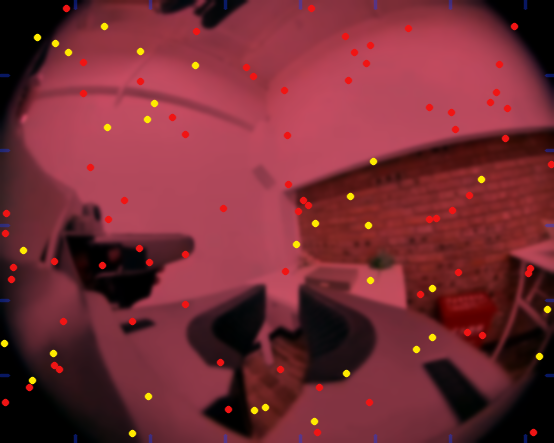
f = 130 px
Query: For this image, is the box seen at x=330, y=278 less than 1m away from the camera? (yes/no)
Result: Yes.
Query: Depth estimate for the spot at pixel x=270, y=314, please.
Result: About 1.037m.
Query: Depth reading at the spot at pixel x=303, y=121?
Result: About 0.981m.
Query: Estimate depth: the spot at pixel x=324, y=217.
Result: About 1.040m.
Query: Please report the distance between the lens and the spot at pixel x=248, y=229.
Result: About 1.047m.
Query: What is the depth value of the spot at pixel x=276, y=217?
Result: About 1.148m.
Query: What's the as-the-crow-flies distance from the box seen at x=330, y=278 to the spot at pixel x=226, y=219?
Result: About 0.795m.
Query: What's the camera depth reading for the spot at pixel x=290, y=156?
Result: About 1.100m.
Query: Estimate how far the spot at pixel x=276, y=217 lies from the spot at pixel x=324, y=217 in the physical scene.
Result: About 0.422m.
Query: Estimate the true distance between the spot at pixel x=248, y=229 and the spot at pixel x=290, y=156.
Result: About 0.741m.
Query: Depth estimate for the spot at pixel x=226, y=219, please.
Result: About 0.933m.
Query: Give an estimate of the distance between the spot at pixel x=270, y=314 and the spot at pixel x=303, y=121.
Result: About 1.755m.
